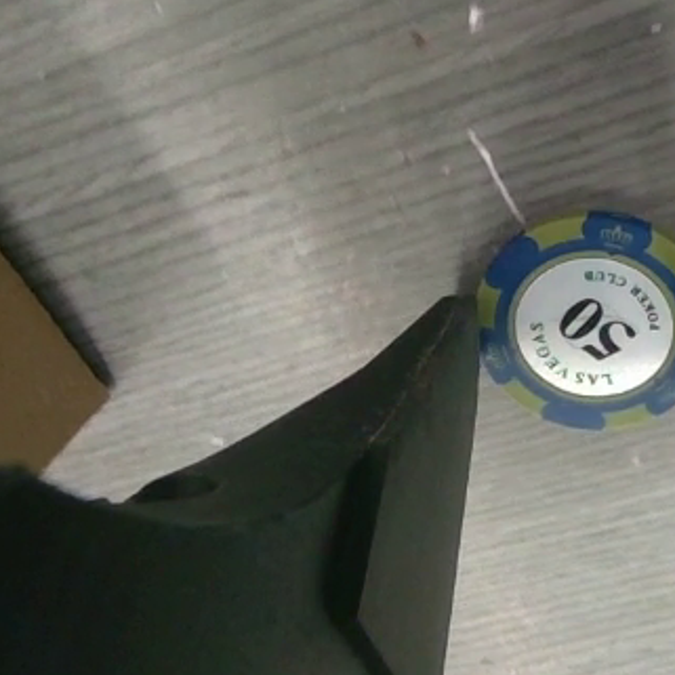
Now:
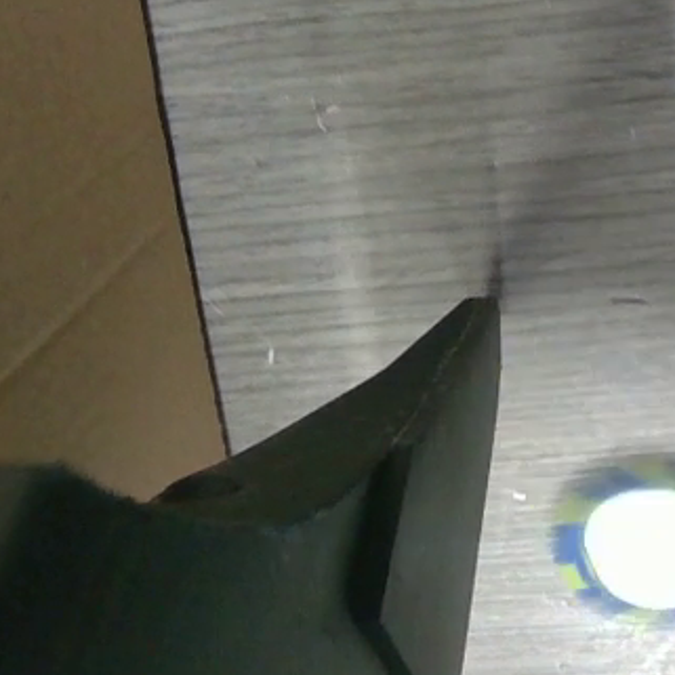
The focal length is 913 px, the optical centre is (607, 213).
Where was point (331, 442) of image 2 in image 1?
on the gripper
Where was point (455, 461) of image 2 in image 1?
on the gripper
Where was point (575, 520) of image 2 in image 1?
hidden
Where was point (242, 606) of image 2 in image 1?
on the gripper
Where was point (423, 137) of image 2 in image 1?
out of view
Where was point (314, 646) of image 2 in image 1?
on the gripper
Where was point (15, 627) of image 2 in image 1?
on the gripper
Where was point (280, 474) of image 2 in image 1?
on the gripper
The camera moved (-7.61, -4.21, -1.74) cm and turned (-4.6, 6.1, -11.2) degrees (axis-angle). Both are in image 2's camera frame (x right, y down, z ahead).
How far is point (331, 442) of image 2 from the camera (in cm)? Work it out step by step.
Match in image 1: it moves with the camera, so can't triangulate
Estimated depth ≈ 8.8 cm
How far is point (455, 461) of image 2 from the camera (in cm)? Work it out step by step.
Match in image 1: it moves with the camera, so can't triangulate
Estimated depth ≈ 8.2 cm
